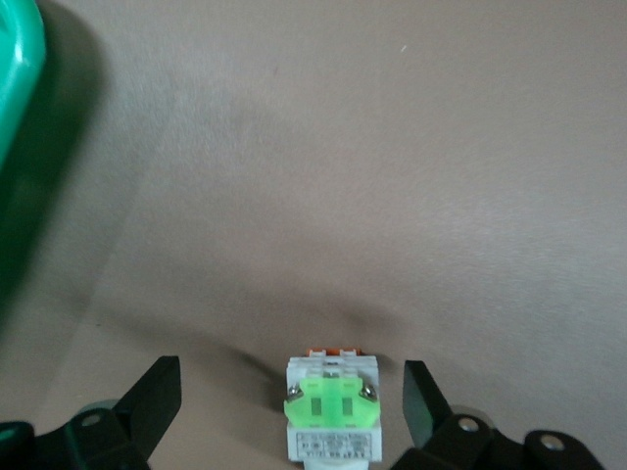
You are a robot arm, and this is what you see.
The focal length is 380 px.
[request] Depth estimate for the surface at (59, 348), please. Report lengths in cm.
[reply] 17.5
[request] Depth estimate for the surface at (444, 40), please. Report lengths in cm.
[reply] 14.9
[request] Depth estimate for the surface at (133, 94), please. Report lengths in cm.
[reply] 16.0
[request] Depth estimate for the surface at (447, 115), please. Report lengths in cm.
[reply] 15.3
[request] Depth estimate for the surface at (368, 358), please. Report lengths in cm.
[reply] 15.6
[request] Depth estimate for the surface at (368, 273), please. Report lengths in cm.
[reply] 16.2
